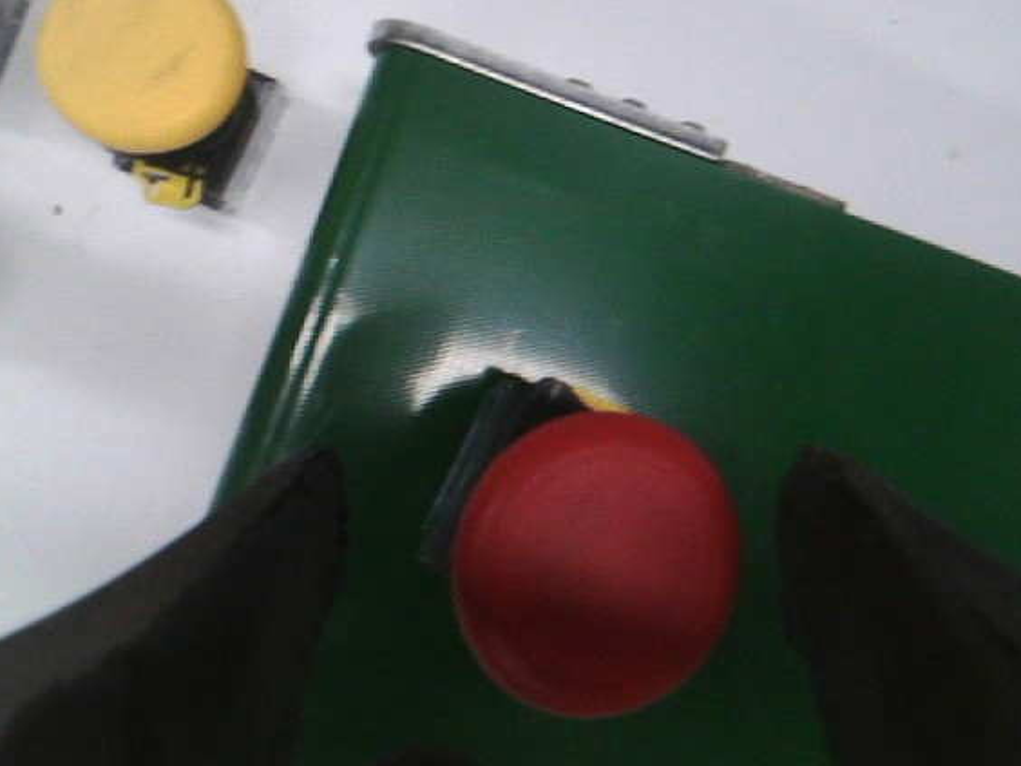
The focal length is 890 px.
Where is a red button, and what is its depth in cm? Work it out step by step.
Pixel: (598, 545)
Endpoints: (596, 413), (596, 716)
Size in the image = 716 - 413 = 303 px
Actual size ≈ 3.7 cm
Depth = focal length * actual size / size in the image = 890 * 3.7 / 303 = 10.9 cm
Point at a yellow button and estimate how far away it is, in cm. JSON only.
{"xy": [140, 38], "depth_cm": 17.2}
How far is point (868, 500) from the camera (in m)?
0.10
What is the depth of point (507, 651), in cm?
11.0
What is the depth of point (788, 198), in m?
0.20
